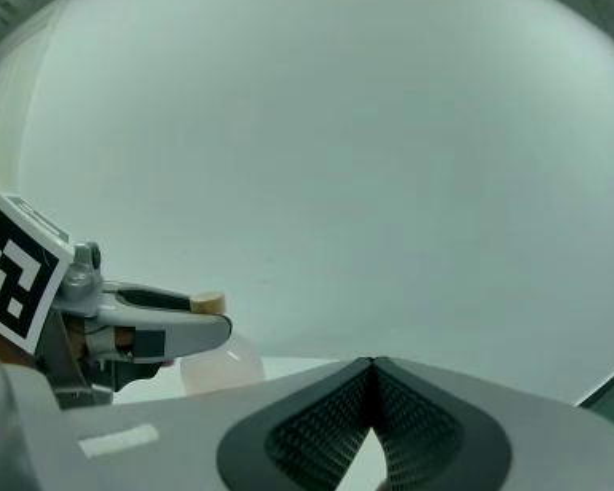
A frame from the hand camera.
Please estimate how far the bottle at (x=219, y=372) lies from the spot at (x=394, y=192). (Unit: centimetres) Just the number.
49.9
Taking depth into account, what's the distance between the spot at (x=247, y=220) and the spot at (x=495, y=134), in centimetres? Just the number.
70.8
Please report the distance between the lens and the bottle at (x=219, y=372). (Unit: centimetres) Just the number.
18.9
which is nearer, the spot at (x=439, y=61) or the spot at (x=232, y=370)
spot at (x=232, y=370)
Tell me if the spot at (x=394, y=192) is nearer to the camera than 70 cm. Reply YES or NO.
YES
